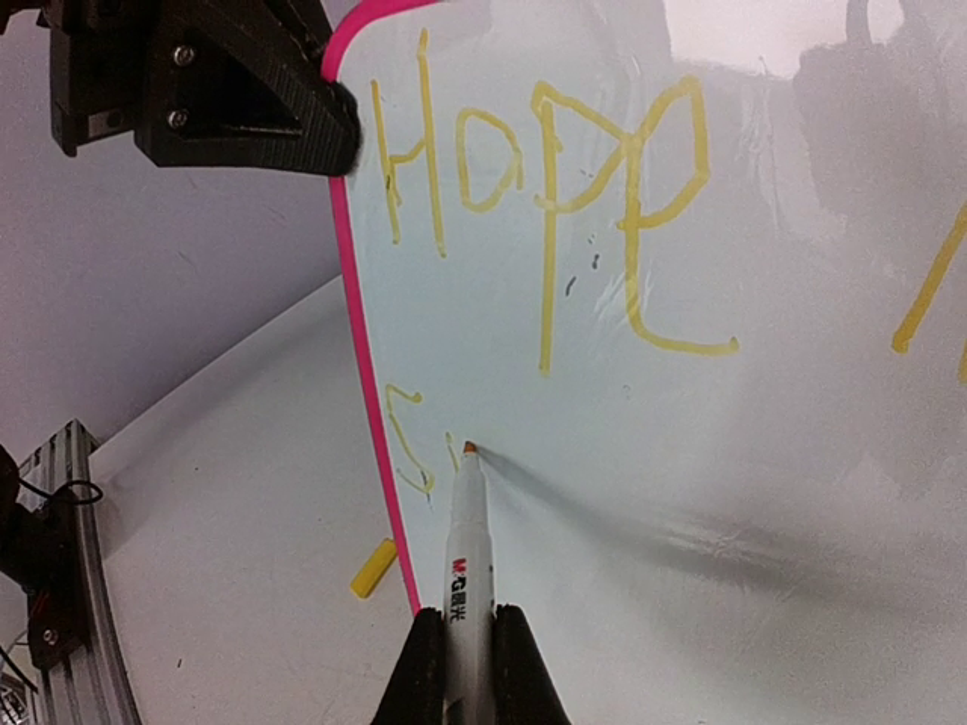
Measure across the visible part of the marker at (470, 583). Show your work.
Physical size ≈ 1.0 cm
Endpoints: (444, 583), (493, 583)
Size in pixels = 493 - 444 = 49 px
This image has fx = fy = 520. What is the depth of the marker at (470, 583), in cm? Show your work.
Distance from the camera = focal length * physical size / size in pixels = 520 * 1.0 / 49 = 10.6 cm
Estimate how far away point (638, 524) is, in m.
0.121
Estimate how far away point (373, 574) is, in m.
0.310
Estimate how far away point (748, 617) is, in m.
0.109
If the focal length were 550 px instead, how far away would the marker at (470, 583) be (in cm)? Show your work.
Distance from the camera = focal length * physical size / size in pixels = 550 * 1.0 / 49 = 11.2 cm
